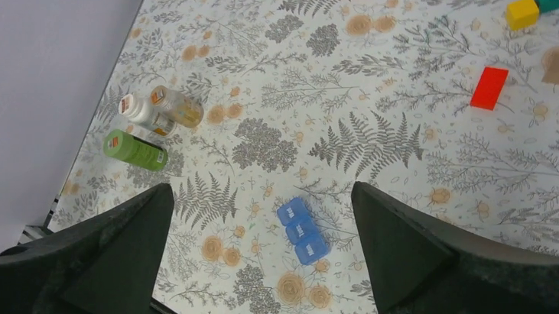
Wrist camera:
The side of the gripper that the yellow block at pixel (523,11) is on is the right.
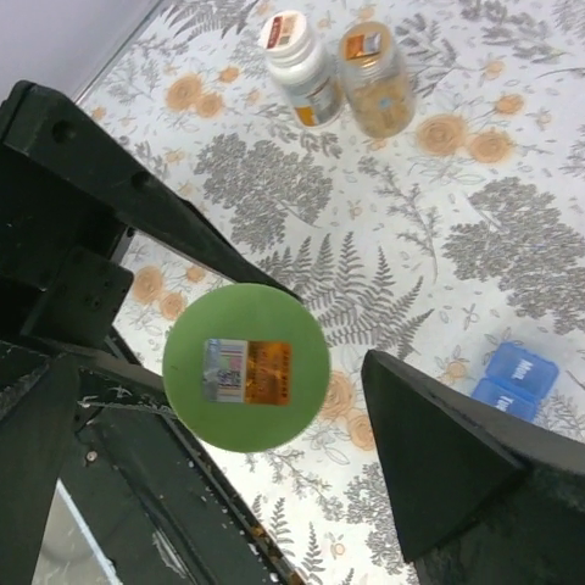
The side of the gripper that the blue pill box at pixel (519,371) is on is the right.
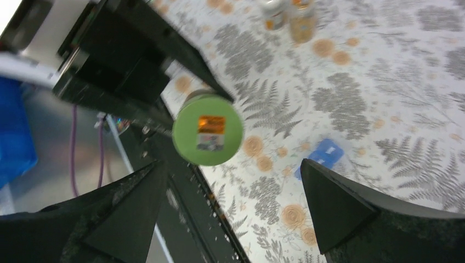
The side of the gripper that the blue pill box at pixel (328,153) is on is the right.
